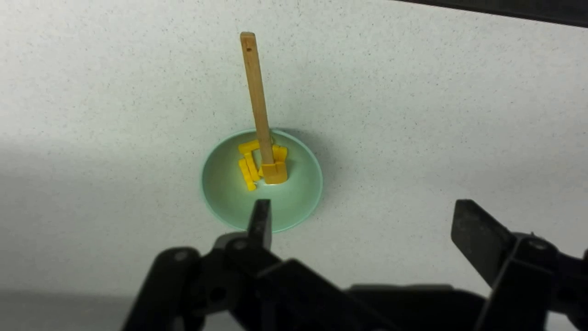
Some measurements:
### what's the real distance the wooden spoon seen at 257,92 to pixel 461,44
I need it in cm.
about 30.7 centimeters

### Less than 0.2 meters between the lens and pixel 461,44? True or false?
false

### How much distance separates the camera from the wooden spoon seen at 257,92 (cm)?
about 34.4 centimeters

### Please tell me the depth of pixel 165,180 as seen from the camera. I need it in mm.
about 549 millimeters

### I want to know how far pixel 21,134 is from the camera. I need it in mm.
about 503 millimeters

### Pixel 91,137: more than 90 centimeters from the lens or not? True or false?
false

